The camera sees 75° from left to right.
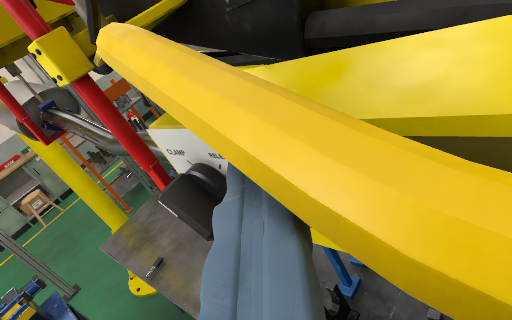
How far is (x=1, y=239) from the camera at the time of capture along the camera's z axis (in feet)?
8.946

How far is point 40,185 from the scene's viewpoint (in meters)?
5.613

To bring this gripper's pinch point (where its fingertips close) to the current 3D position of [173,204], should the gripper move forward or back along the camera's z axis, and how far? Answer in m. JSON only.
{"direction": "forward", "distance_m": 0.057}

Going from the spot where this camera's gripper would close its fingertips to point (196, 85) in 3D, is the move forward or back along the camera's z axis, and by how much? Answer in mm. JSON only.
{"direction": "back", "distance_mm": 32}

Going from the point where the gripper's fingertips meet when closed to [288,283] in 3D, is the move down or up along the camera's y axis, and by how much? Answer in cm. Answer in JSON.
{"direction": "down", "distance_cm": 2.5}

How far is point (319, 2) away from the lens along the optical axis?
1.012 ft

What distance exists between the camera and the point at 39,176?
5060mm

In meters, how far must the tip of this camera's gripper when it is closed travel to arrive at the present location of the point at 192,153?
0.077

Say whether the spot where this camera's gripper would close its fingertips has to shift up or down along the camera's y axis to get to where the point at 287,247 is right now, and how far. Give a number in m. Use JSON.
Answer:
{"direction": "down", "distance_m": 0.019}

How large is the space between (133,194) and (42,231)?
1627mm

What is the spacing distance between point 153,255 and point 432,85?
1.764 metres

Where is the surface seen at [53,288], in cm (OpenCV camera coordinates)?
(-205.5, 130.4, 338.0)

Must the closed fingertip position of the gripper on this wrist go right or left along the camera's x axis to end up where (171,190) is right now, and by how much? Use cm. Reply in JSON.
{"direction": "left", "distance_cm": 5.2}

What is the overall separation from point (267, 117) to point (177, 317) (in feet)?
8.380

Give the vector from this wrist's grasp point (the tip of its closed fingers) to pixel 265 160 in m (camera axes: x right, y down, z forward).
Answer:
(0.000, -0.002, -0.059)

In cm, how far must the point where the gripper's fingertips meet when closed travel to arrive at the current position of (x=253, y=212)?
4.2

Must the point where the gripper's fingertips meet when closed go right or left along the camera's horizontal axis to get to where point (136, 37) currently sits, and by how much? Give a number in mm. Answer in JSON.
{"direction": "left", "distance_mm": 57}

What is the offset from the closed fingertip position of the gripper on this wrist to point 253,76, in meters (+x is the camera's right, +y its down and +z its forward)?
(-0.003, -0.028, -0.032)

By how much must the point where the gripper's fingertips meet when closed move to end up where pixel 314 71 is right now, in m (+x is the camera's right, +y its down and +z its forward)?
(0.027, -0.046, 0.028)

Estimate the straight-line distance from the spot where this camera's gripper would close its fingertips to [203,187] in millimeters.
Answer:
73
